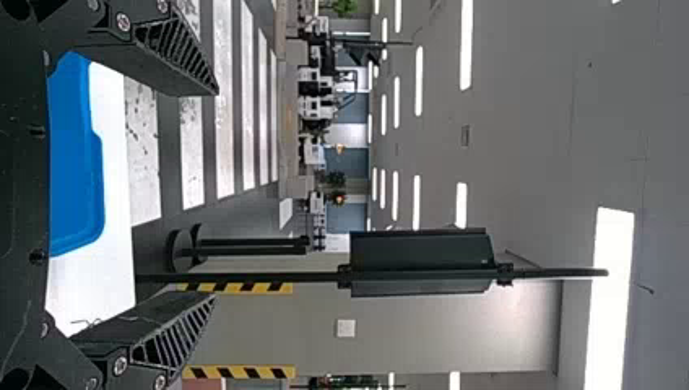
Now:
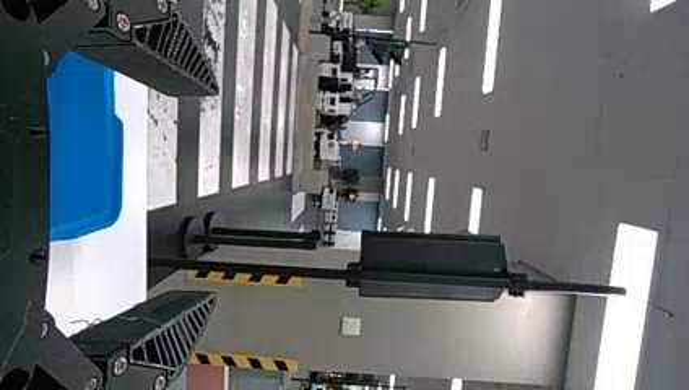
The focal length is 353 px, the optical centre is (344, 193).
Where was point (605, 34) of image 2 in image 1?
[572, 27]
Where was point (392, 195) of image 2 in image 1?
[379, 196]
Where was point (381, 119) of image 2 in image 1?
[363, 120]
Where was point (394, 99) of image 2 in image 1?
[374, 100]
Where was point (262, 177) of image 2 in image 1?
[248, 186]
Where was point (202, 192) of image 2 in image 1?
[187, 204]
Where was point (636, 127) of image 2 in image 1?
[607, 114]
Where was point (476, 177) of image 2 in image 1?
[459, 173]
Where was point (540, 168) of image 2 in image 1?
[520, 159]
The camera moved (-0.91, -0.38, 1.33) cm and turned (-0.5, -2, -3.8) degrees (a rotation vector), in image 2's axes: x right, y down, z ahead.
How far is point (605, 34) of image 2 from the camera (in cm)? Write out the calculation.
In image 1: (572, 27)
Lens distortion: small
Without the rotation = (572, 27) rotated by (0.5, 2, 3.8) degrees = (602, 35)
Shift in x = 602 - 605 = -3 px, too small to triangulate
Estimated depth ≈ 234.3 cm
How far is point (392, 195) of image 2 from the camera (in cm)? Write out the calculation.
In image 1: (379, 196)
Lens distortion: small
Without the rotation = (379, 196) rotated by (0.5, 2, 3.8) degrees = (391, 196)
Shift in x = 391 - 392 = -1 px, too small to triangulate
Estimated depth ≈ 991.3 cm
